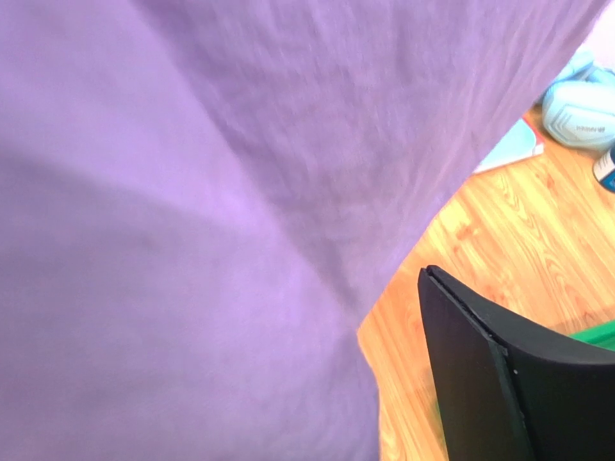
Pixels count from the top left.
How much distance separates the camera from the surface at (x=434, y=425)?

39.3 centimeters

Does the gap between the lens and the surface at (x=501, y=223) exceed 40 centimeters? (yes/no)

Yes

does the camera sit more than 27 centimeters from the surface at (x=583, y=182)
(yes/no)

Yes

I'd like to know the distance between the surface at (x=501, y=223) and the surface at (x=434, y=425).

27.6 centimeters

